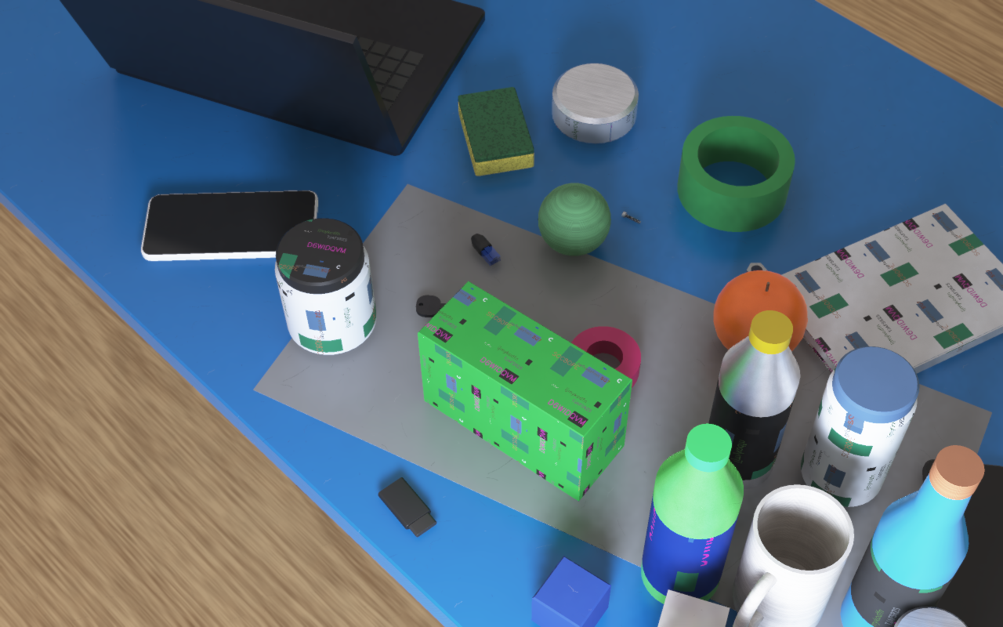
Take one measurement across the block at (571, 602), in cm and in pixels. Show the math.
Actual span ≈ 5.1 cm
Edges: (542, 584), (599, 620)
Span in the image = √((599 - 542)² + (620 - 584)²) = 67 px
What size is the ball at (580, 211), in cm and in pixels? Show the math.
Actual span ≈ 6.5 cm
Edges: (548, 244), (599, 193)
Span in the image = √((599 - 548)² + (244 - 193)²) = 72 px
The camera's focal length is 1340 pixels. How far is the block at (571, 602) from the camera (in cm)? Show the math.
Depth = focal length × actual span / span in the image = 1340 × 5.1 / 67 = 102.0 cm
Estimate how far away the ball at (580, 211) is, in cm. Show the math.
Depth = focal length × actual span / span in the image = 1340 × 6.5 / 72 = 121.0 cm
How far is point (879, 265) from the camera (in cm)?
121.8
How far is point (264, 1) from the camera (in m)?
1.443
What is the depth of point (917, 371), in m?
1.161
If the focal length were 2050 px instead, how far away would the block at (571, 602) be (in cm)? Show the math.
Depth = focal length × actual span / span in the image = 2050 × 5.1 / 67 = 156.0 cm
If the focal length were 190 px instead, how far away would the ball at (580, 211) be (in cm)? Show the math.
Depth = focal length × actual span / span in the image = 190 × 6.5 / 72 = 17.2 cm
